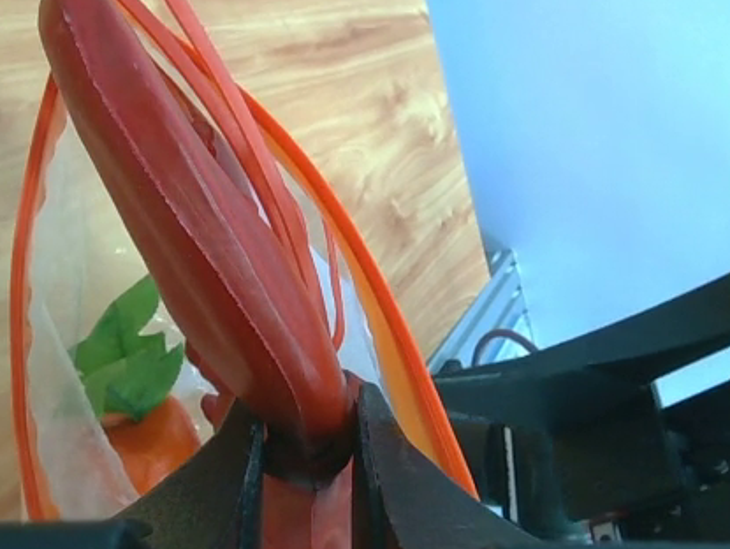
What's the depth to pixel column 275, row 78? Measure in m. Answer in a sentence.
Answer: The z-distance from the camera to pixel column 275, row 78 is 0.421 meters.
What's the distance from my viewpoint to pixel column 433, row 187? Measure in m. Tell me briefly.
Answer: The depth of pixel column 433, row 187 is 0.606 meters.
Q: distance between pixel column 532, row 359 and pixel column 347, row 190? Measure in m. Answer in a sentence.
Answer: The estimated distance from pixel column 347, row 190 to pixel column 532, row 359 is 0.259 meters.
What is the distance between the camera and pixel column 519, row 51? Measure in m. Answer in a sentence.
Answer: The camera is separated from pixel column 519, row 51 by 0.677 meters.
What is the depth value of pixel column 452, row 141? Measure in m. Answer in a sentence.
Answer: Along the camera's viewing axis, pixel column 452, row 141 is 0.656 meters out.
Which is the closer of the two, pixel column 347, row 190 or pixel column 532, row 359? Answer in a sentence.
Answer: Of pixel column 347, row 190 and pixel column 532, row 359, the camera is closer to pixel column 532, row 359.
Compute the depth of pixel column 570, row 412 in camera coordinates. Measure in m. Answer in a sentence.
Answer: Looking through the camera, pixel column 570, row 412 is about 0.270 meters away.
